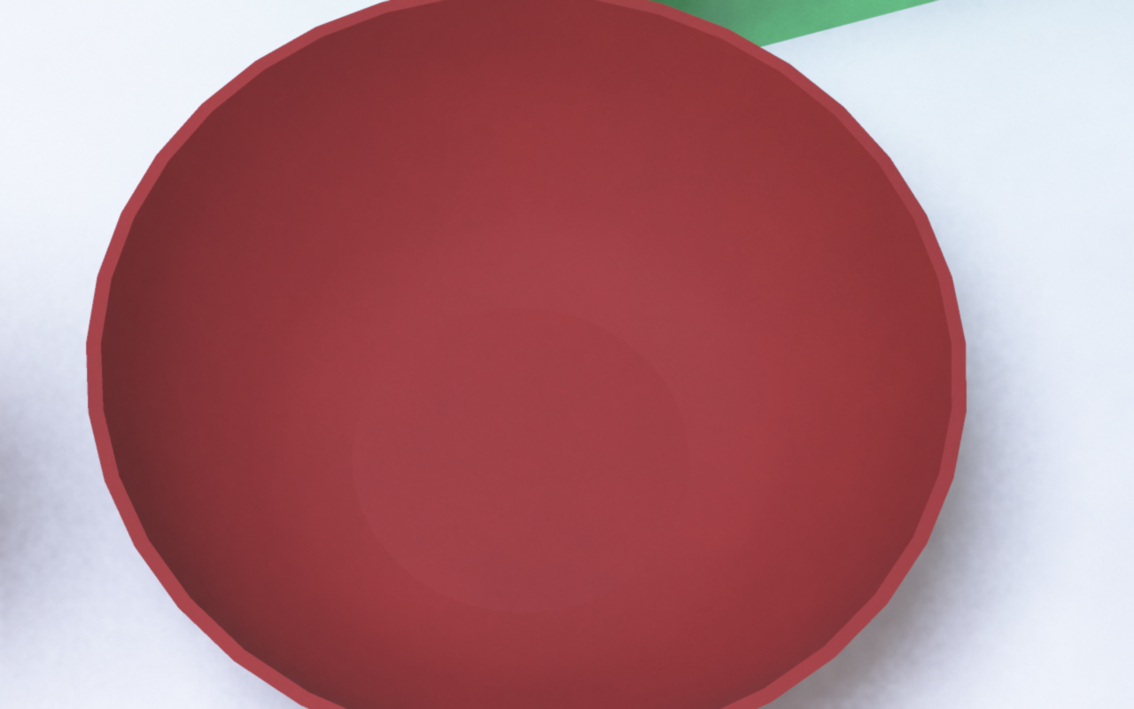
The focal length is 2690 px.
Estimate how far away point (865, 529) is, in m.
0.551
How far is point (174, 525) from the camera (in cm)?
54.0
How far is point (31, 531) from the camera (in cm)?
58.0
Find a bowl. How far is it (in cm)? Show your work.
Location: (526, 363)
Endpoints: (86, 354), (966, 354)
Size in the image = 966 − 86 = 880 px
Actual size ≈ 17.7 cm
Distance = focal length × actual size ÷ size in the image = 2690 × 17.7 ÷ 880 = 54.1 cm
